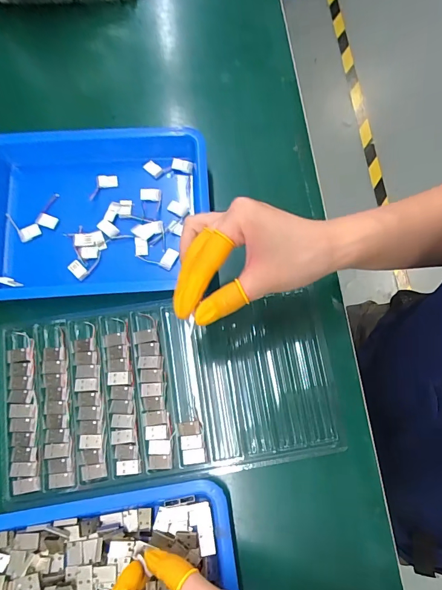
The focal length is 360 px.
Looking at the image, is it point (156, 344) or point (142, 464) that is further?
point (156, 344)

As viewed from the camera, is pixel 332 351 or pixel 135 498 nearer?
pixel 135 498

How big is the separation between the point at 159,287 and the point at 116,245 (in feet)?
0.247

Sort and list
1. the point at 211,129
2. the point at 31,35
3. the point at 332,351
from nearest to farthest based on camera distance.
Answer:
the point at 332,351
the point at 211,129
the point at 31,35

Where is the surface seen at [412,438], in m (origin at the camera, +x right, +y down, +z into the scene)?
(0.145, 0.108, 0.241)

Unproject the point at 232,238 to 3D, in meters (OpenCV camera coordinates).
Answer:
(0.009, -0.035, 0.255)

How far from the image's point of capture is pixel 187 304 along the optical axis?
0.265 meters

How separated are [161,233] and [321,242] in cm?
18.0

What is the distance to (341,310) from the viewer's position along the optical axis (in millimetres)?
341

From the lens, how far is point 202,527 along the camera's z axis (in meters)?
0.259

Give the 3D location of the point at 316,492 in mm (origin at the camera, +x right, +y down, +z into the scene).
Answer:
(84, 176, 281)

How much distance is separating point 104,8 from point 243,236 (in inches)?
16.27

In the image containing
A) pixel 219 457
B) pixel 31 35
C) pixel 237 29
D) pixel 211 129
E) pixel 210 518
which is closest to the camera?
pixel 210 518

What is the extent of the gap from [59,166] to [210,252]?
0.252m

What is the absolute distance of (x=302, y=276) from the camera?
26.1 centimetres

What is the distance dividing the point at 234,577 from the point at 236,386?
154 millimetres

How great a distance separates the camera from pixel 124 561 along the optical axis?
25.4 cm

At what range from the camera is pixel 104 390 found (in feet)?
1.047

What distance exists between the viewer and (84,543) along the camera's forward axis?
0.263 m

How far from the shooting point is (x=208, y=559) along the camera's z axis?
9.73 inches

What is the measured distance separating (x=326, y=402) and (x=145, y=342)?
176 mm

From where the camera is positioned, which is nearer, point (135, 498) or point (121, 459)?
point (135, 498)

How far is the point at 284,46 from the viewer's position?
488 millimetres
